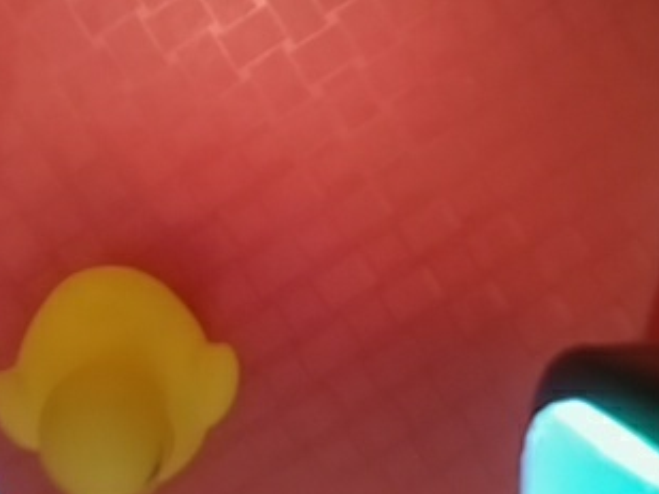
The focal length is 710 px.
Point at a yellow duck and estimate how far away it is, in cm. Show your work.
Pixel: (118, 386)
Edge pixels: (40, 460), (187, 308)
Size in pixels = √((187 - 40)² + (460 - 308)²) = 211 px
Real size ≈ 2.9 cm
Depth = focal length · real size / size in pixels = 710 · 2.9 / 211 = 9.8 cm
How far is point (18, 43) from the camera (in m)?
0.108
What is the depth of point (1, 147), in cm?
10.9
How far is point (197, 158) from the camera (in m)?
0.112
